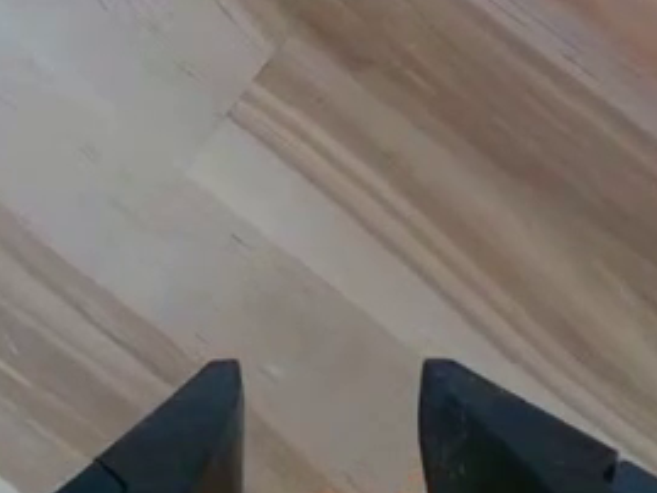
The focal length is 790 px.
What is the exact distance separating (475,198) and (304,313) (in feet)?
0.164

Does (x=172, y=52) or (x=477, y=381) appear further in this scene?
(x=172, y=52)

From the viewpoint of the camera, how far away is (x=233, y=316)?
0.194m

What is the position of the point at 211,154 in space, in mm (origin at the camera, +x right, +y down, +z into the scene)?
(-30, -23, 198)

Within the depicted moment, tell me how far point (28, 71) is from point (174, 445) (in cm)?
15.2

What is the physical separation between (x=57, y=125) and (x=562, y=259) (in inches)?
5.10

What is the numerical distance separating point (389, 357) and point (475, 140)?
5.7cm

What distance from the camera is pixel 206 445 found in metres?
0.077

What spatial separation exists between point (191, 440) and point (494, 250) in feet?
0.429

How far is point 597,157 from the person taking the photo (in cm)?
19.8

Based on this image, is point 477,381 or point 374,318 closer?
point 477,381

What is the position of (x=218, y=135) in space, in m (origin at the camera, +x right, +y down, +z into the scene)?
(-0.028, -0.028, 0.198)

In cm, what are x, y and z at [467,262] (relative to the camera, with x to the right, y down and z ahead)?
(3.3, 0.4, 19.6)

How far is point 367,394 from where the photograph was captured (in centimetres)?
19.3

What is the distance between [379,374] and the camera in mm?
193

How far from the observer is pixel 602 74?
199mm

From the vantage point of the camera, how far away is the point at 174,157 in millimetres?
197

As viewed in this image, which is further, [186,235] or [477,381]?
[186,235]

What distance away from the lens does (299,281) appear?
0.195 meters

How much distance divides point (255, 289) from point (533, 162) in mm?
74

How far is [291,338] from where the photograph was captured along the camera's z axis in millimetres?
194
